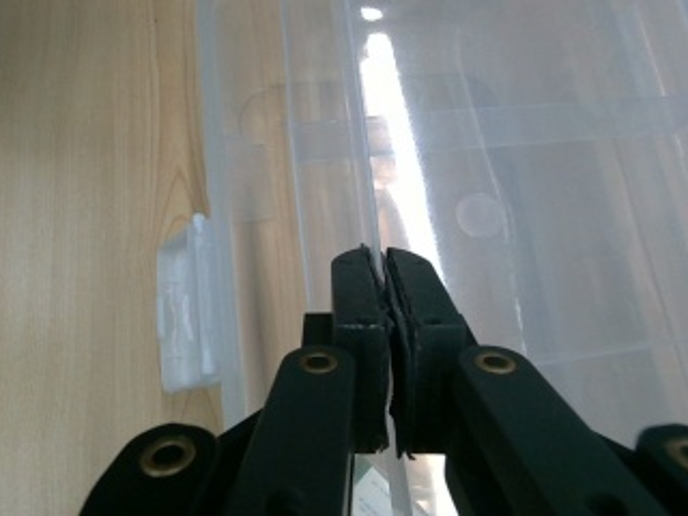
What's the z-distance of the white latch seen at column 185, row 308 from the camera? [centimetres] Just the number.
20.8

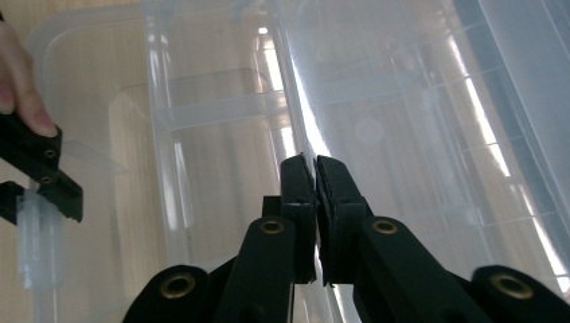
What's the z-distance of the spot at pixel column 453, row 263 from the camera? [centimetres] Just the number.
25.3

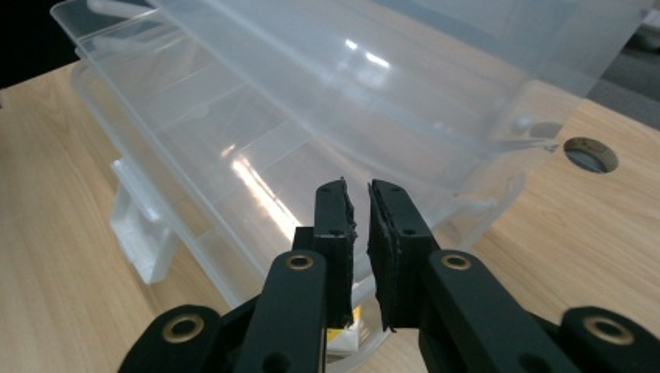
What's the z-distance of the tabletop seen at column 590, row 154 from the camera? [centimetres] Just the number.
34.3

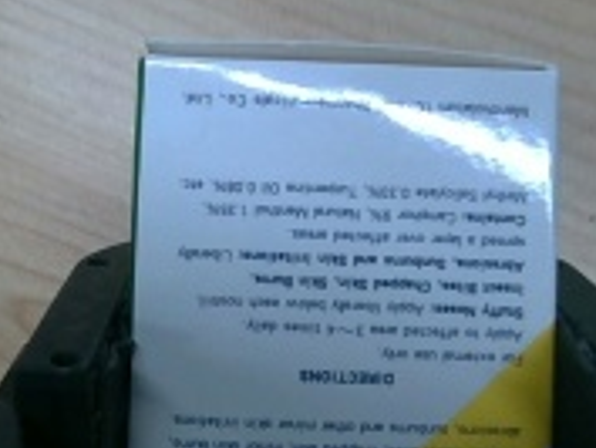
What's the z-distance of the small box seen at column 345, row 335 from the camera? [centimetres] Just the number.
8.2

